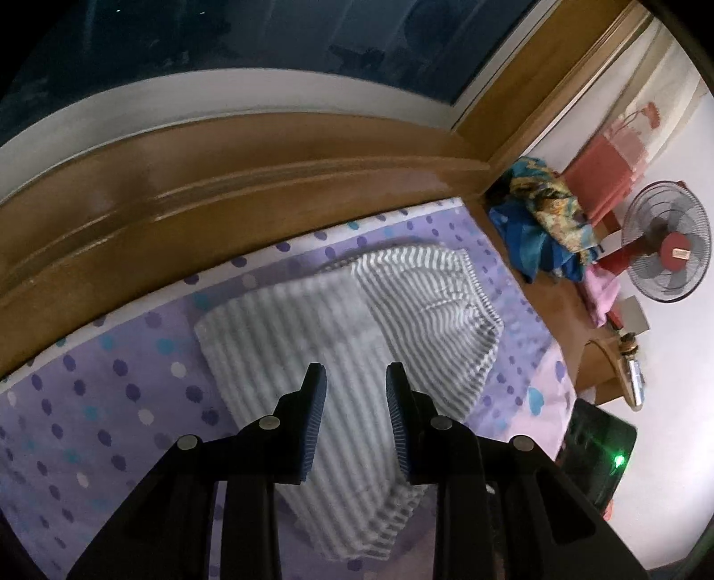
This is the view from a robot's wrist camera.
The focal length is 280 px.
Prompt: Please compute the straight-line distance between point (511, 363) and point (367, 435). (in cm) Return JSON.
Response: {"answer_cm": 22.3}

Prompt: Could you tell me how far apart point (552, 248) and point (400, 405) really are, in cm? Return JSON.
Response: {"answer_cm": 54.1}

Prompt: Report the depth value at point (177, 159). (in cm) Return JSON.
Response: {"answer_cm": 15.2}

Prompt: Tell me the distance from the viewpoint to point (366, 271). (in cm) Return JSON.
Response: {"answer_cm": 25.7}

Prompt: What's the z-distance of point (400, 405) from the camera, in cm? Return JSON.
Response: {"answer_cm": 9.6}

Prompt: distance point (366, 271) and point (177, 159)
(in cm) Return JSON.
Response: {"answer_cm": 19.2}

